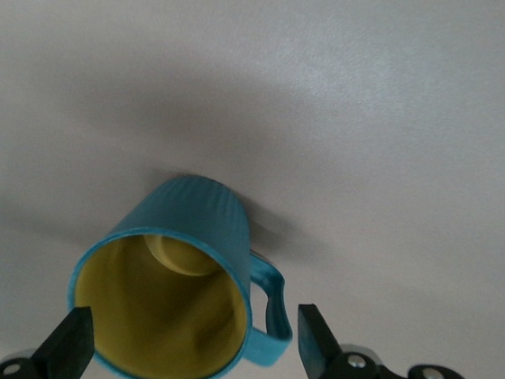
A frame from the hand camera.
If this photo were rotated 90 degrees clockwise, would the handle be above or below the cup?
Below
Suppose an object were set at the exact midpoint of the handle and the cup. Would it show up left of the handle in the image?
Yes
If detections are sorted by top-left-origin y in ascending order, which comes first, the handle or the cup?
The cup
